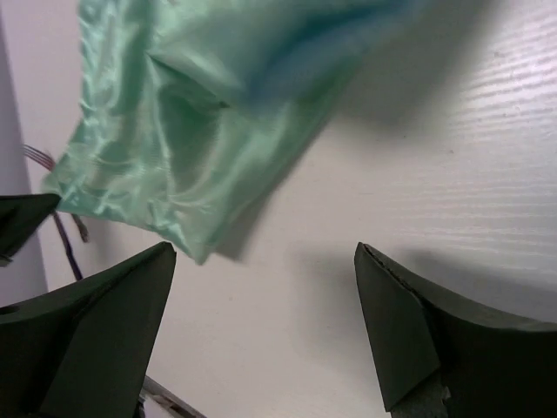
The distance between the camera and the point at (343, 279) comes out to 207mm.
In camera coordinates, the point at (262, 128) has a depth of 218mm.
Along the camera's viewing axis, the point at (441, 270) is 168mm out.
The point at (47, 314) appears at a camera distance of 72mm.
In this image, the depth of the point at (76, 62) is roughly 429mm.
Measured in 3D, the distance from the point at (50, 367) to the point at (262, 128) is 176mm.
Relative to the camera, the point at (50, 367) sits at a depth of 69mm.
